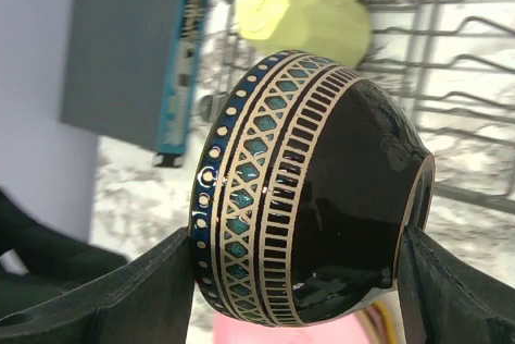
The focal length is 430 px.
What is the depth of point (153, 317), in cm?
10.6
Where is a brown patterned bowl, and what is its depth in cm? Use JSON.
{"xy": [313, 177], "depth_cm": 12.6}
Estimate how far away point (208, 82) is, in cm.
56.2
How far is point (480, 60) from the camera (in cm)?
36.4
